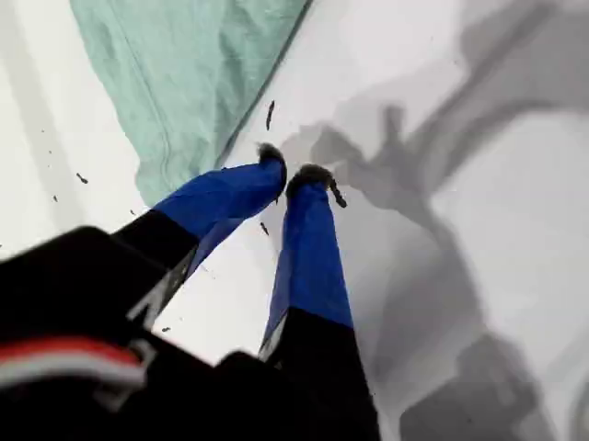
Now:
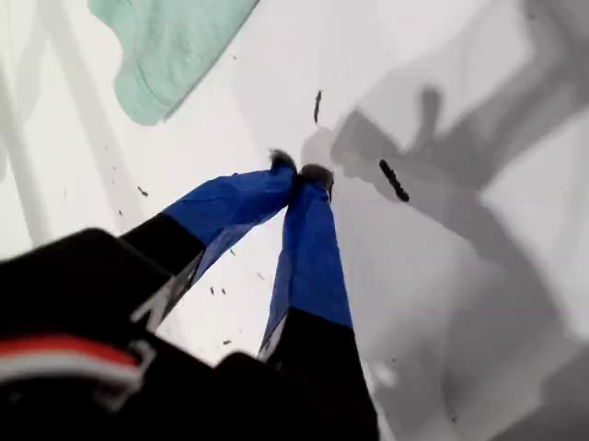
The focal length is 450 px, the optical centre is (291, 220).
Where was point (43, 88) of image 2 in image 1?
out of view
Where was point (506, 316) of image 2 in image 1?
[429, 302]
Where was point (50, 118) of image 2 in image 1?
out of view
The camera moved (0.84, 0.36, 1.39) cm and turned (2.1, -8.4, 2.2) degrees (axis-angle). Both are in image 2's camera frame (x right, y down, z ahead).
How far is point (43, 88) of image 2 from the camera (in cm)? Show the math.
Same point in image 1: out of view, so can't triangulate
Estimated depth ≈ 31.7 cm
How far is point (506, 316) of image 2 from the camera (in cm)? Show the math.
Same point in image 1: (429, 302)
Lens distortion: small
Without the rotation = (429, 302) rotated by (-2.1, 8.4, -2.2) degrees = (510, 318)
Shift in x = 510 - 506 = 4 px, too small to triangulate
Estimated depth ≈ 13.9 cm
